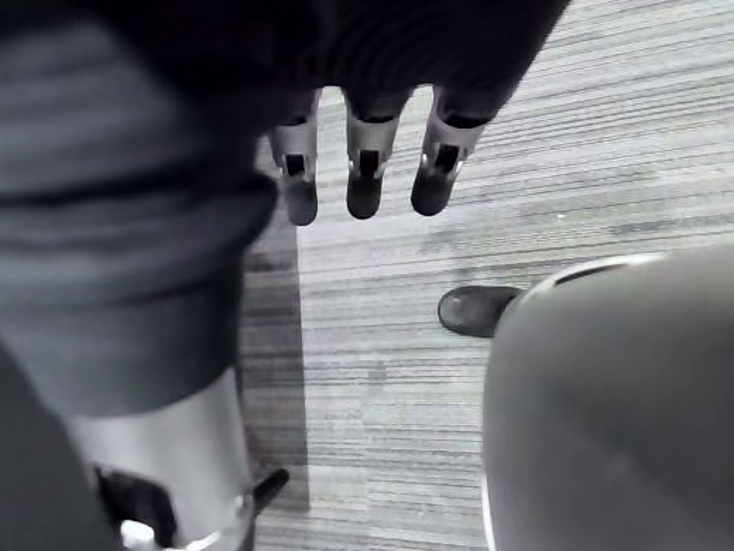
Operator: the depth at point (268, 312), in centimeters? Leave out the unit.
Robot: 64.2
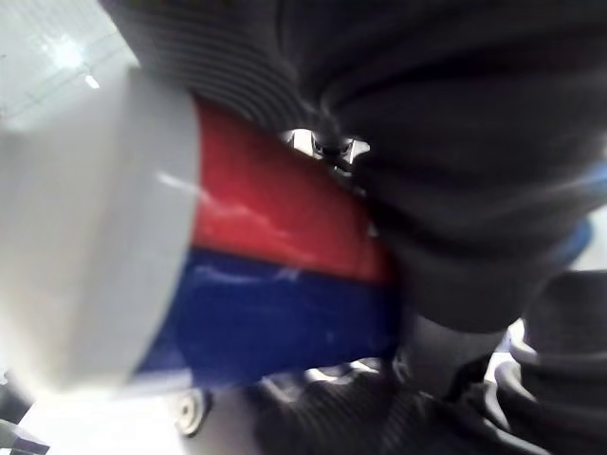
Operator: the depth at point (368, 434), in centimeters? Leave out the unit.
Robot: 7.0
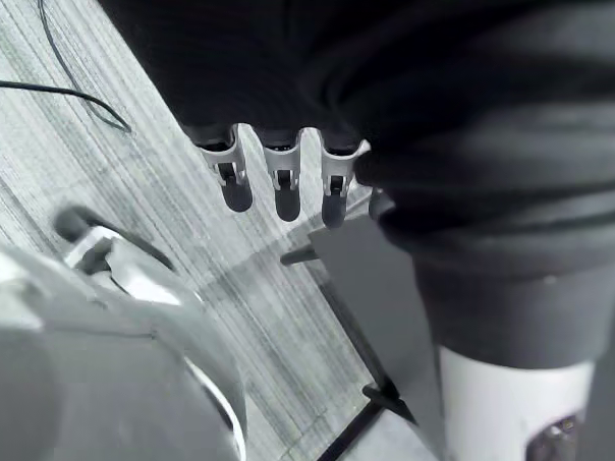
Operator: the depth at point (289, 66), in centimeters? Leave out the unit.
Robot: 6.3
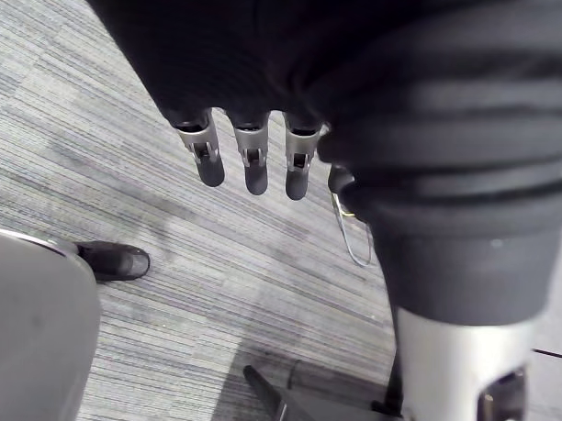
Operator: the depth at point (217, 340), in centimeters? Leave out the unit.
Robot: 57.6
